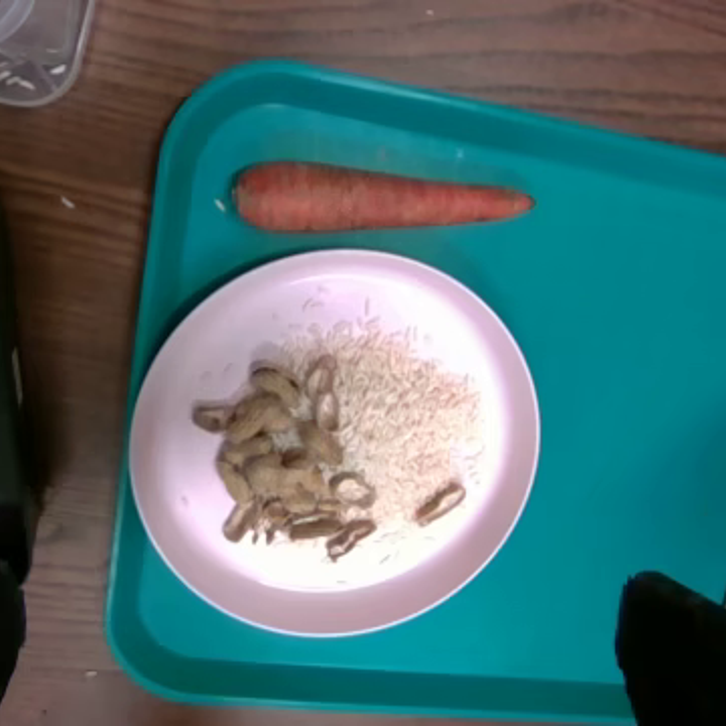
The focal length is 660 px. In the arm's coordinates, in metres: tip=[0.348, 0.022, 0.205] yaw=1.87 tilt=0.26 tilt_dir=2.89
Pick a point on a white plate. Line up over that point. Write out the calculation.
White plate: pixel (323, 289)
Spot straight below the gripper: (258, 337)
Gap right in the image ≈ 0.029 m
Gap up in the image ≈ 0.020 m
Image right, in the arm's axes = (cos(yaw), sin(yaw)) = (cos(1.87), sin(1.87)) = (-0.295, 0.956)
Image up, in the arm's axes = (-sin(yaw), cos(yaw)) = (-0.956, -0.295)
Move = gap right × image right + gap up × image up = 0.029 × (-0.295, 0.956) + 0.020 × (-0.956, -0.295) = (-0.028, 0.022) m
Goal = tip + move = (0.348, 0.022) + (-0.028, 0.022) = (0.320, 0.044) m
Distance to move = √((-0.028)² + 0.022²) = 0.036 m
Lined up before moving (within 0.02 m)? 0.036 ≥ 0.02, so no
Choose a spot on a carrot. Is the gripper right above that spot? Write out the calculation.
Carrot: pixel (295, 198)
Spot straight below the gripper: (258, 337)
Gap right in the image ≈ 0.015 m
Gap up in the image ≈ 0.058 m
Image right, in the arm's axes = (cos(yaw), sin(yaw)) = (cos(1.87), sin(1.87)) = (-0.295, 0.956)
Image up, in the arm's axes = (-sin(yaw), cos(yaw)) = (-0.956, -0.295)
Move = gap right × image right + gap up × image up = 0.015 × (-0.295, 0.956) + 0.058 × (-0.956, -0.295) = (-0.060, -0.003) m
Goal = tip + move = (0.348, 0.022) + (-0.060, -0.003) = (0.288, 0.019) m
Distance to move = √((-0.060)² + (-0.003)²) = 0.060 m
Lined up (within 0.02 m)? 0.060 ≥ 0.02, so no
